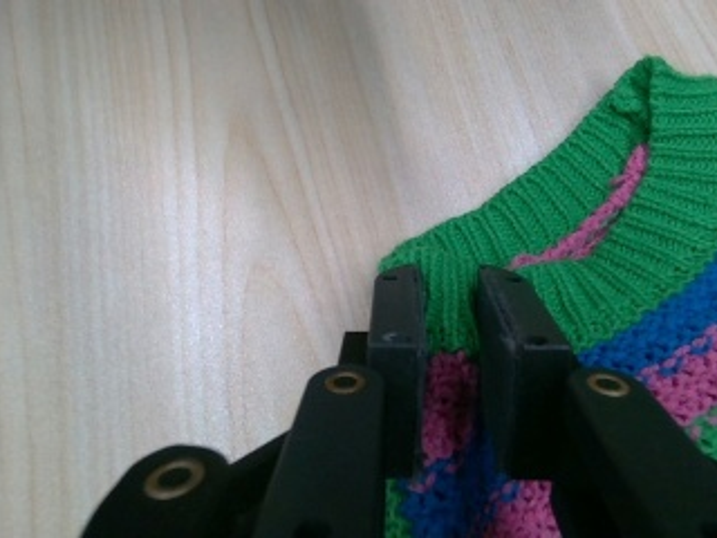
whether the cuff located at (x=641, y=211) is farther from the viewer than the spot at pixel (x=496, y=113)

no

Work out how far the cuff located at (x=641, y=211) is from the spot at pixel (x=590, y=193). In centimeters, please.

around 1.3 centimeters

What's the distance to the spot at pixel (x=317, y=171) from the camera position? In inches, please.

around 5.2 inches

